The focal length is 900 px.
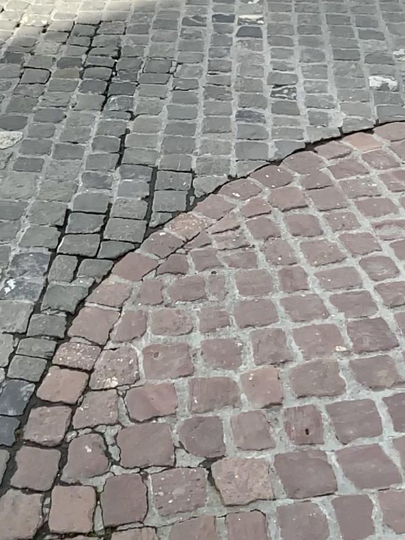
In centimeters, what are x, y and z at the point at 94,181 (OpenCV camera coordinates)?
(-31, -25, 257)

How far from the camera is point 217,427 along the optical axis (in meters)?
1.86

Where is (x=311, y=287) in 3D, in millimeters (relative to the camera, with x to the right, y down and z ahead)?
(260, 40, 2197)

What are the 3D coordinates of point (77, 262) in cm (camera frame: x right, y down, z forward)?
(-32, -2, 228)

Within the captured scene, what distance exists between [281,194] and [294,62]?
842mm

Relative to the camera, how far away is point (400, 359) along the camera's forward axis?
78.6 inches

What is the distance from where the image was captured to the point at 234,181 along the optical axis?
2.58m

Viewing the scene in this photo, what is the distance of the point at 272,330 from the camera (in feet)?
6.82

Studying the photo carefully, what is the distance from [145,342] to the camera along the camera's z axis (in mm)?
2051

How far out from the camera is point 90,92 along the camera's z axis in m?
2.98

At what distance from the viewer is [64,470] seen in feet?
5.87

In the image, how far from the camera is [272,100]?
2.96 meters

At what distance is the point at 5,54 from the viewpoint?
3.20 metres
